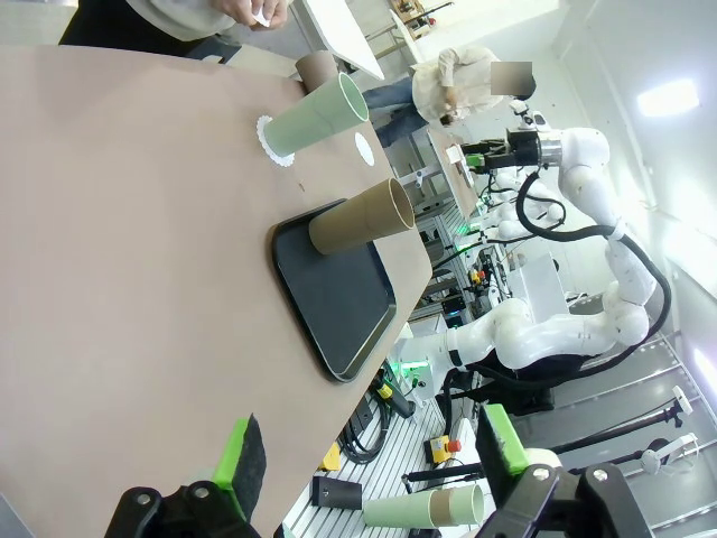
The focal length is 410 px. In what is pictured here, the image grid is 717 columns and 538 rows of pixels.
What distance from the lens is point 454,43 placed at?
11.623ft

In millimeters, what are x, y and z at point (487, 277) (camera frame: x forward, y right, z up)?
(2818, 944, -44)

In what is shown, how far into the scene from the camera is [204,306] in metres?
0.423

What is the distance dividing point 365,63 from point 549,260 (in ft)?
5.908

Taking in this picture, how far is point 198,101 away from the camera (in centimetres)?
50.9

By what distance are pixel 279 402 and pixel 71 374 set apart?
0.865 feet

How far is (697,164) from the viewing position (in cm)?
226.5

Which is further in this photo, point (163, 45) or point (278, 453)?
point (163, 45)

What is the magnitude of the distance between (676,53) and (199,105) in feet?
10.153

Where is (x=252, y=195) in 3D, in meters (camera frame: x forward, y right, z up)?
(0.561, -0.149, 0.108)

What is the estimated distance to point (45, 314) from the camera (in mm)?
258

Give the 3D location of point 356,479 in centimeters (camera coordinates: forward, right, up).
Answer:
(79.8, 0.0, -44.9)

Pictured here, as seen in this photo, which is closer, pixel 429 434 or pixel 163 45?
pixel 163 45

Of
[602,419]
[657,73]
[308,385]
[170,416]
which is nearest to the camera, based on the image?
[170,416]

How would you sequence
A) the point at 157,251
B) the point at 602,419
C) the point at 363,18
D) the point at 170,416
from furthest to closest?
the point at 363,18 → the point at 602,419 → the point at 157,251 → the point at 170,416

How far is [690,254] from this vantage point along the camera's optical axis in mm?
2769

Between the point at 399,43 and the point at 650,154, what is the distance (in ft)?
8.903

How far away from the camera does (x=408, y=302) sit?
97.5 centimetres

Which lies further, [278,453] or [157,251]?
[278,453]

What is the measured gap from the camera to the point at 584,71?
143.66 inches

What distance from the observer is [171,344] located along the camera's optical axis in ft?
1.208

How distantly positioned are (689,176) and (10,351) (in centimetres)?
382.5

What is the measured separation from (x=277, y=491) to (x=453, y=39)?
417.6cm
